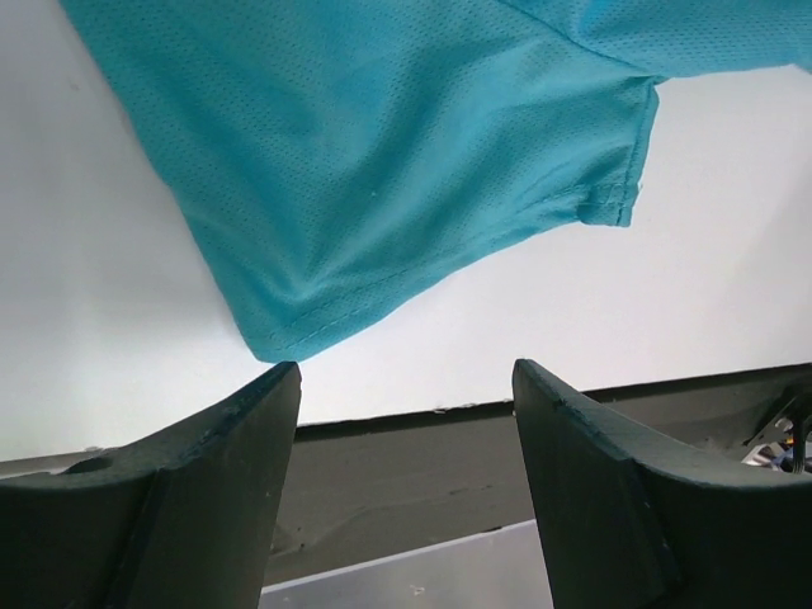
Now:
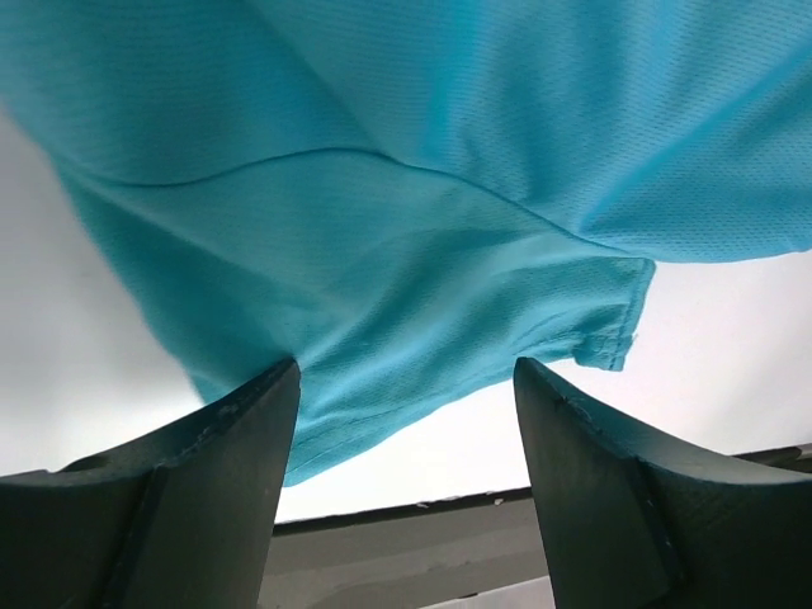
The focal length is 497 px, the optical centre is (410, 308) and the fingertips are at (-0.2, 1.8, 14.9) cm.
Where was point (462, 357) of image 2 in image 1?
[466, 210]
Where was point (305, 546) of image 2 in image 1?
[323, 457]
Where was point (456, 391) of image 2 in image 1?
[460, 253]
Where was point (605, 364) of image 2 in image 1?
[612, 218]
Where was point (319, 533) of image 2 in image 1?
[335, 441]
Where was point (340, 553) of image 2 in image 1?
[358, 467]
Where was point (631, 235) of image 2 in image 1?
[633, 38]
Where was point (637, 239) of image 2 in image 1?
[640, 42]
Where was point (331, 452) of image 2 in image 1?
[337, 324]
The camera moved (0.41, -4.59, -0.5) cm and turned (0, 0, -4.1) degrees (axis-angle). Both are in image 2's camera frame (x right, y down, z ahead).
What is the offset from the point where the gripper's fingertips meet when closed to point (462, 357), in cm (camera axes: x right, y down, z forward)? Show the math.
Same point in image 1: (466, 210)
Lens distortion: small
With the camera's turn undone = (466, 210) rotated by (0, 0, 4.1) degrees = (473, 214)
Parallax in y = 214 - 357 = -143 px
Pixels from centre = 214 - 308 = -94 px
Depth = (focal length * move down - pixels from centre * move ahead) / parallax = (497 * (-4.59) - (-94) * (-0.5)) / (-143) = (-2281.23 - 47) / (-143) = -2328.23 / (-143) = 16.3 cm
Right of the camera = (x - centre x) * depth / focal length = (462 - 410) * 16.3 / 497 = 1.7 cm
Down from the camera = (y - centre y) * depth / focal length = (357 - 308) * 16.3 / 497 = 1.6 cm
Offset = (right, down, depth) - fingertips = (1.7, 1.6, 16.3) - (-0.2, 1.8, 14.9) = (1.9, -0.2, 1.4) cm
Between the fingers? maybe
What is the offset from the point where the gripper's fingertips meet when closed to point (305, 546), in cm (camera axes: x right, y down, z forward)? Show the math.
Same point in image 1: (323, 457)
Lens distortion: small
With the camera's turn undone = (323, 457) rotated by (0, 0, 4.1) degrees = (313, 450)
Parallax in y = 450 - 546 = -96 px
Pixels from centre = 450 - 308 = 142 px
Depth = (focal length * move down - pixels from centre * move ahead) / parallax = (497 * (-4.59) - 142 * (-0.5)) / (-96) = (-2281.23 - (-71)) / (-96) = -2210.23 / (-96) = 23.0 cm
Right of the camera = (x - centre x) * depth / focal length = (305 - 410) * 23.0 / 497 = -4.9 cm
Down from the camera = (y - centre y) * depth / focal length = (546 - 308) * 23.0 / 497 = 11.0 cm
Offset = (right, down, depth) - fingertips = (-4.9, 11.0, 23.0) - (-0.2, 1.8, 14.9) = (-4.7, 9.2, 8.1) cm
Between the fingers? no
